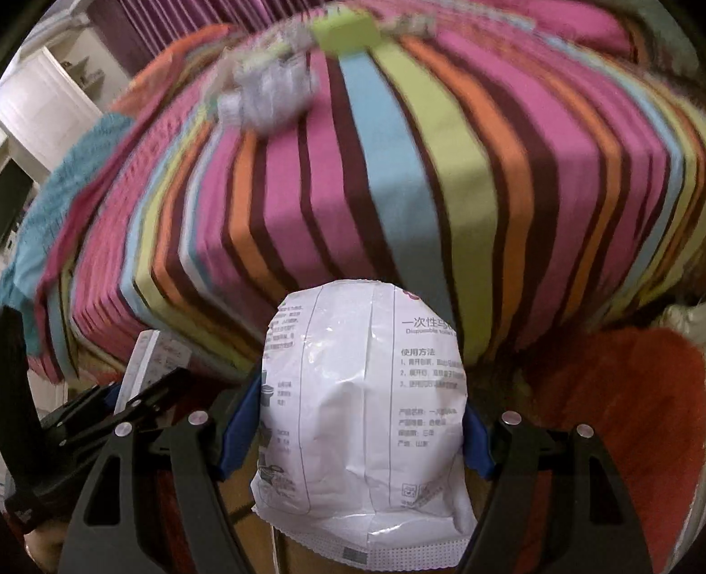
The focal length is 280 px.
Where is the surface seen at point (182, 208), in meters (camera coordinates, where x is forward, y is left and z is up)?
(0.192, 0.141, 0.065)

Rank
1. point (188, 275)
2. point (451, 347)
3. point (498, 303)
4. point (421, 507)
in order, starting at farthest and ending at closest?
point (498, 303), point (188, 275), point (451, 347), point (421, 507)

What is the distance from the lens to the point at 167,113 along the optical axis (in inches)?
18.12

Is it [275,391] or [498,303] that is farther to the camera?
[498,303]

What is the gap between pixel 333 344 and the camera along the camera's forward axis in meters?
0.091

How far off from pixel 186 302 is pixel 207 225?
0.073m

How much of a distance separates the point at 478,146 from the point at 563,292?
0.159 metres

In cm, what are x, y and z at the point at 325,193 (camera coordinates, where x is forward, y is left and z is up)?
(14.9, 1.6, 5.2)

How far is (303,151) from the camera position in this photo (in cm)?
16.4

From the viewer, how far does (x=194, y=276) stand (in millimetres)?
183

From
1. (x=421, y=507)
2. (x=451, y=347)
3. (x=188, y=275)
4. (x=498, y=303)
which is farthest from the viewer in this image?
(x=498, y=303)

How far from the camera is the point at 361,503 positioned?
0.070 metres

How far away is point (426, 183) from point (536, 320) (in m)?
0.198

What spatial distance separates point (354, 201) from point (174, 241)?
0.147 metres

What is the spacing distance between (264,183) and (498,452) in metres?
0.185

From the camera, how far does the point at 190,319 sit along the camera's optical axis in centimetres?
22.4

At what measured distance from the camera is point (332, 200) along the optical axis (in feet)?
0.482

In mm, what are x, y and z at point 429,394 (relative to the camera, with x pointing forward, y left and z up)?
(82, -24, -34)

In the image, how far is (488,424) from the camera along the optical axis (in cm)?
7.3

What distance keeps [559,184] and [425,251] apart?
0.095 metres

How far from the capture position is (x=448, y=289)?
191mm

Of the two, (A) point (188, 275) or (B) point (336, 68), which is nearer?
(A) point (188, 275)

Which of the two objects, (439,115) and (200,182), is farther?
(200,182)
